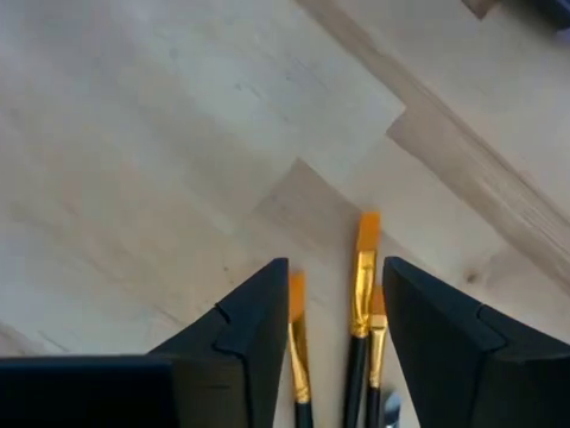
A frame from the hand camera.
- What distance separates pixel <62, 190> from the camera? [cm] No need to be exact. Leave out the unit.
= 16
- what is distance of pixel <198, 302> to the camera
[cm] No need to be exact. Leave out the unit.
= 17
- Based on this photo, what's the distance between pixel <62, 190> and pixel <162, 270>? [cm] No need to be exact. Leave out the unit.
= 5
